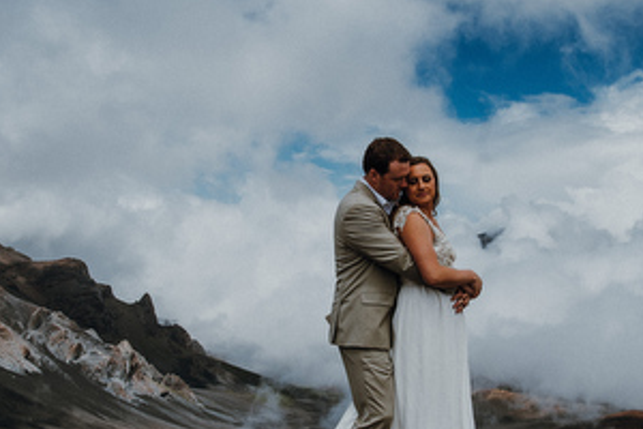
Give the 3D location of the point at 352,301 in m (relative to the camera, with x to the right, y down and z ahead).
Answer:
(0.29, 0.79, 6.01)

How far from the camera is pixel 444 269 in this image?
5.89 m

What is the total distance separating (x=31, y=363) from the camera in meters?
75.3

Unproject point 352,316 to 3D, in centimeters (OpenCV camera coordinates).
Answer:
(29, 92, 598)

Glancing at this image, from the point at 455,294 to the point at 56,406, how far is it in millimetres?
75263

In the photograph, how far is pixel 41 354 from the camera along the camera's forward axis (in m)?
79.8

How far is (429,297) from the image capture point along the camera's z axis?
6.14 metres

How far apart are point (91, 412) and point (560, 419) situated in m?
50.9

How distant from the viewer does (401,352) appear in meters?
6.06

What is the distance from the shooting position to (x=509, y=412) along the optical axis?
67741mm

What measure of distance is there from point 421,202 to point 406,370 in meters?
1.53

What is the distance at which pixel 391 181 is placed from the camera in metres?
5.99

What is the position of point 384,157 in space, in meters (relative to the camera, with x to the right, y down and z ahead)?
(0.58, -0.49, 5.99)

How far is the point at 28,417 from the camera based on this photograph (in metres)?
66.2

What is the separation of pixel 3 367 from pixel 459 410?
2889 inches

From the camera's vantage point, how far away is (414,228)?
19.4 ft
